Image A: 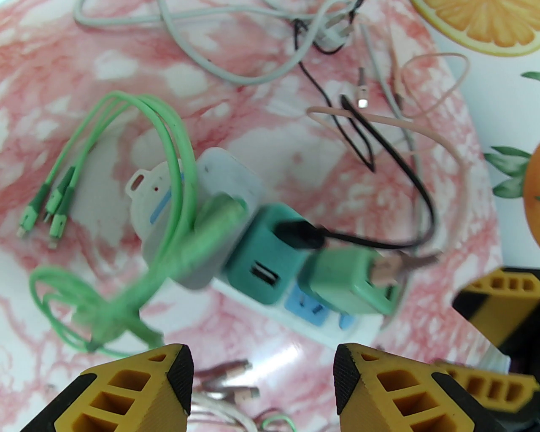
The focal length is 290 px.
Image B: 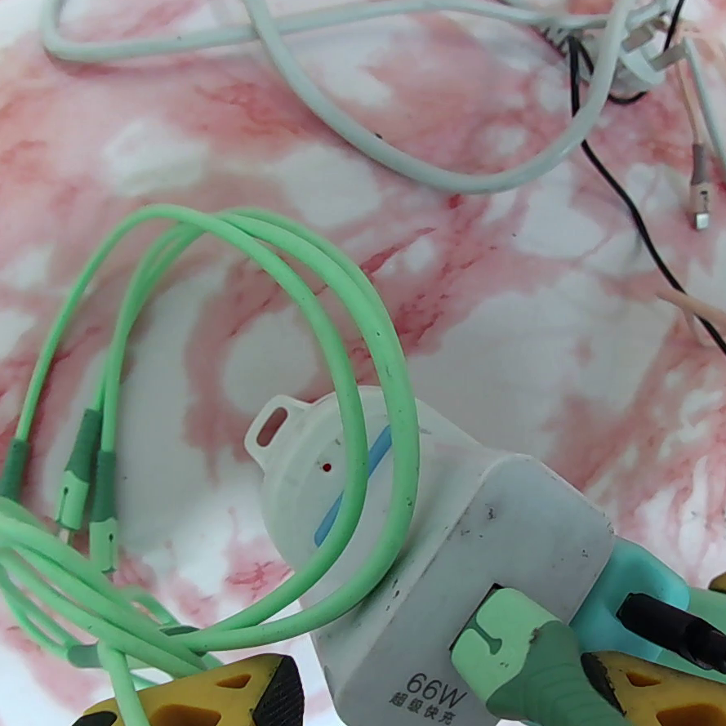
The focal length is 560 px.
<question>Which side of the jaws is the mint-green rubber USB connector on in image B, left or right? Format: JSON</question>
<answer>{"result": "right"}</answer>
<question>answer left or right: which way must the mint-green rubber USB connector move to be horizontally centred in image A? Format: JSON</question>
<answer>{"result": "right"}</answer>
